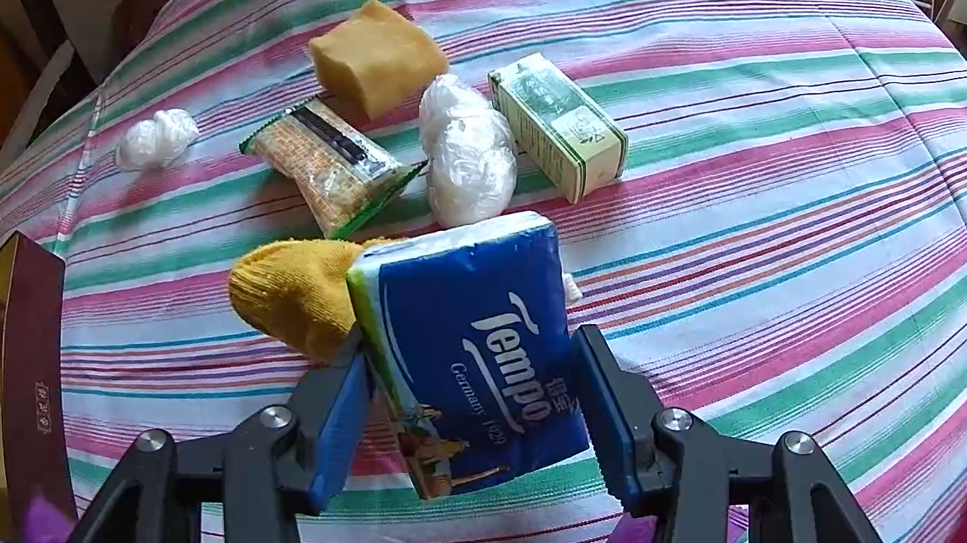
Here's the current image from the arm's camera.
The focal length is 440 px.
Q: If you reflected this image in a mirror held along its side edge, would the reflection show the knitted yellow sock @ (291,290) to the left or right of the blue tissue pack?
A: right
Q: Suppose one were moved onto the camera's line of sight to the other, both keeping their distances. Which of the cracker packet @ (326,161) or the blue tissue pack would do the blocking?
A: the blue tissue pack
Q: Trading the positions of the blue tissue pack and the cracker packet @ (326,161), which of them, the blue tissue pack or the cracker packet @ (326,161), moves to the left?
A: the blue tissue pack
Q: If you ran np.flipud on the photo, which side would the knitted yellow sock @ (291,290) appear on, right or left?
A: left
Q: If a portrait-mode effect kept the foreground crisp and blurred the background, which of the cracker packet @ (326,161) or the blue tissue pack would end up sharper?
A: the blue tissue pack
